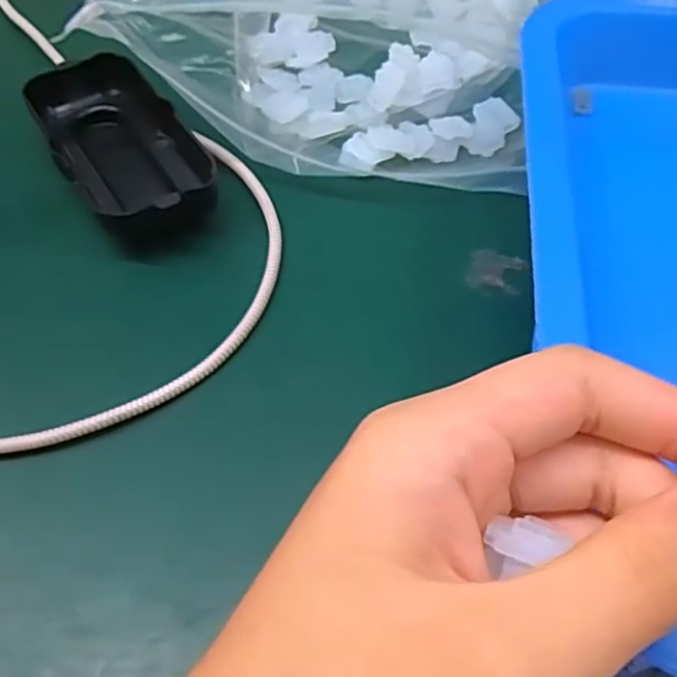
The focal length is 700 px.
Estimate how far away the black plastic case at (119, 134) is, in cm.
30.6
